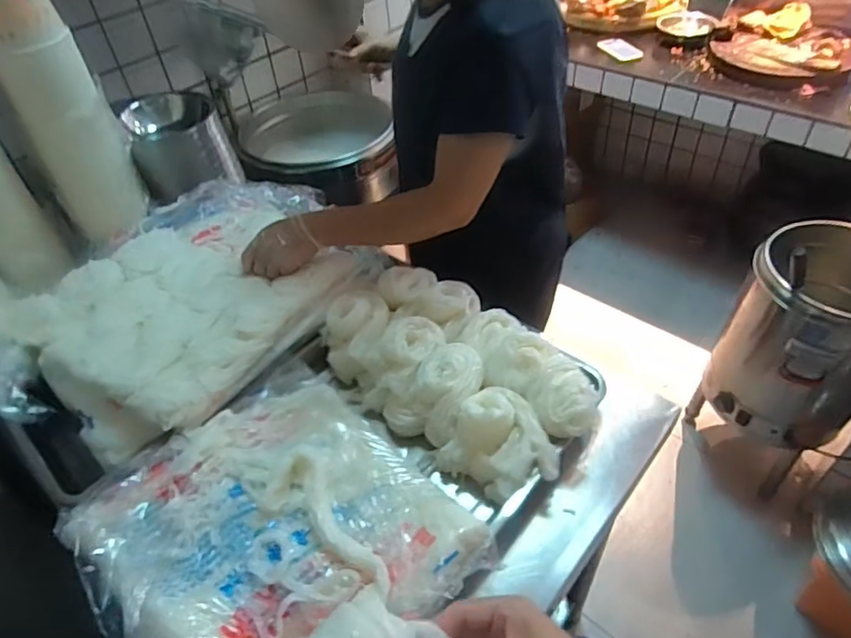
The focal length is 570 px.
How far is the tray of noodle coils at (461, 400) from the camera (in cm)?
81.5
